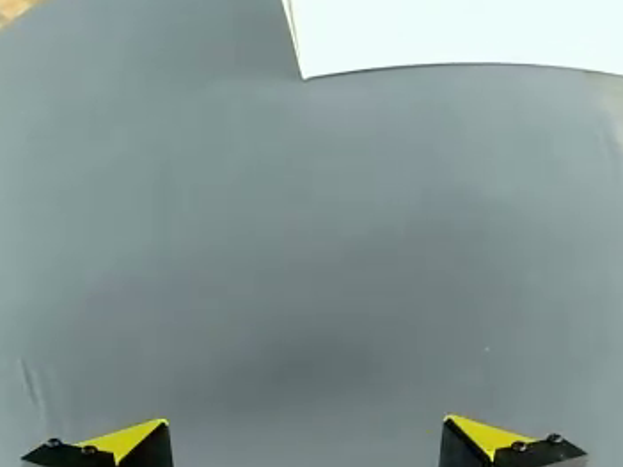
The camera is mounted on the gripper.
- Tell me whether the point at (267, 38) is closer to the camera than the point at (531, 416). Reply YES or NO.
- NO
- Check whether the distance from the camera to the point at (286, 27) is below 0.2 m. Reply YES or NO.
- NO
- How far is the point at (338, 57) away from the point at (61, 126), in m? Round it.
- about 0.26 m
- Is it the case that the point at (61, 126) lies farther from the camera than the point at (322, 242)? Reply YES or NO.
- YES
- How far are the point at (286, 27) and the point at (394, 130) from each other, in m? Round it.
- about 0.14 m
